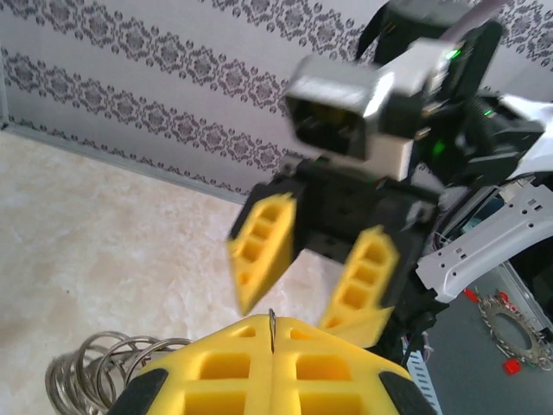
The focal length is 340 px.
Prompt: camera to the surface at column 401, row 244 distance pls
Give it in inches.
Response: Approximately 6.4 inches.

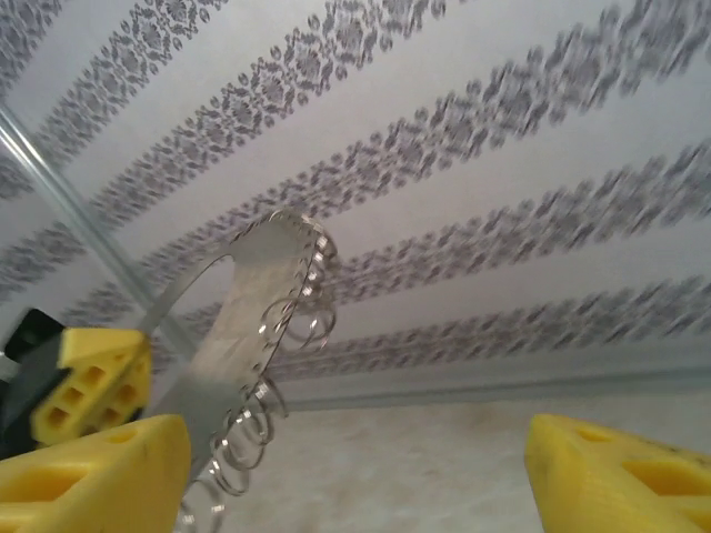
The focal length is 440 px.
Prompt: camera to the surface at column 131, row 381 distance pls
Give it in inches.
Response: Approximately 8.9 inches.

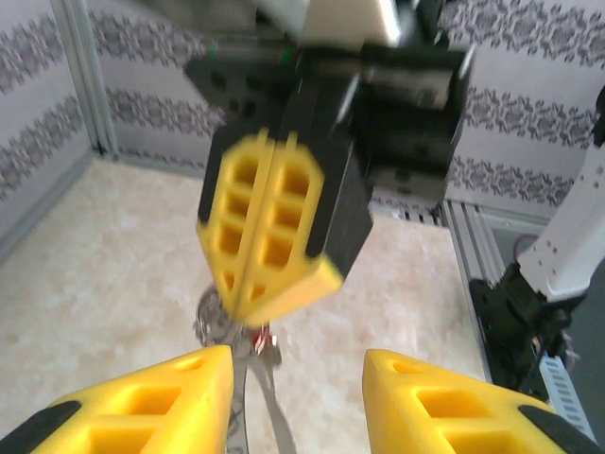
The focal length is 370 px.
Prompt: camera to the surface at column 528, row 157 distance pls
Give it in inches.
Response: Approximately 27.6 inches.

